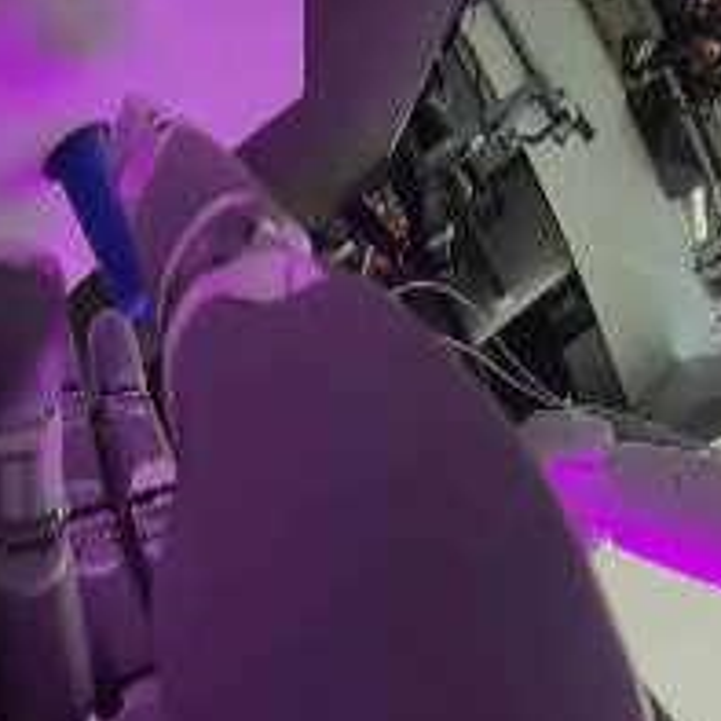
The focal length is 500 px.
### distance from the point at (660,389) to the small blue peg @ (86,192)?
334.5 cm.

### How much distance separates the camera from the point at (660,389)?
283.0 cm.

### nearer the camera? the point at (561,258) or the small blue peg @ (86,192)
The small blue peg @ (86,192).

